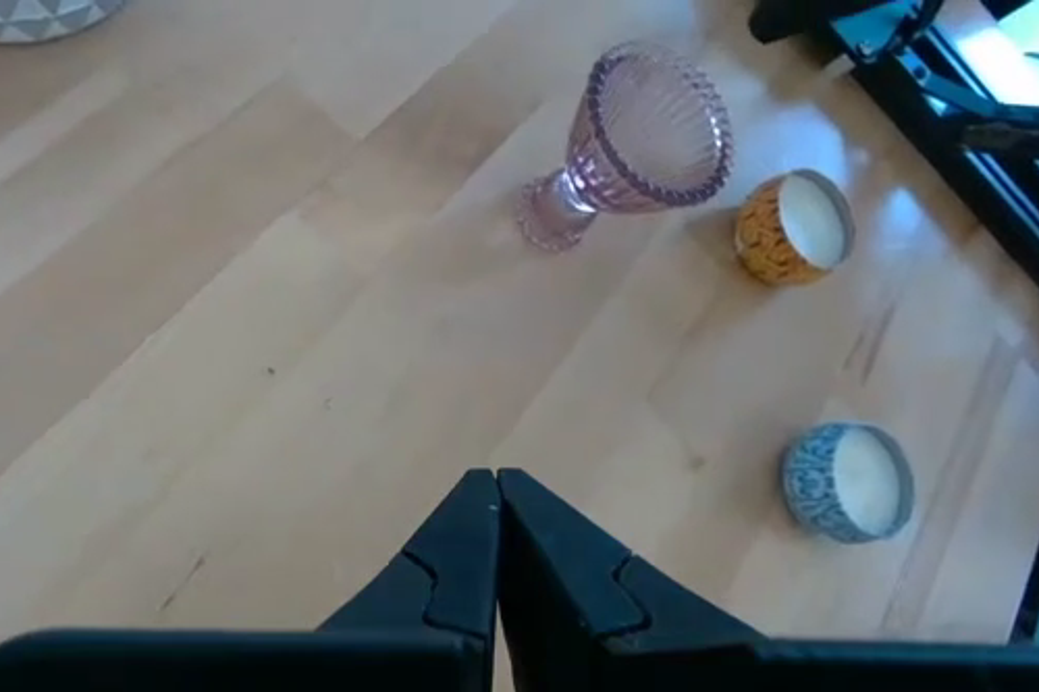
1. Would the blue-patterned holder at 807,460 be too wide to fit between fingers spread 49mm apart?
Yep
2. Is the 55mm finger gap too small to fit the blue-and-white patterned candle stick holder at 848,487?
Yep
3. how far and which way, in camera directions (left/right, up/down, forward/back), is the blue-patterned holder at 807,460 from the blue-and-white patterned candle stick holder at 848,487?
15mm left, 12mm up, 11mm forward
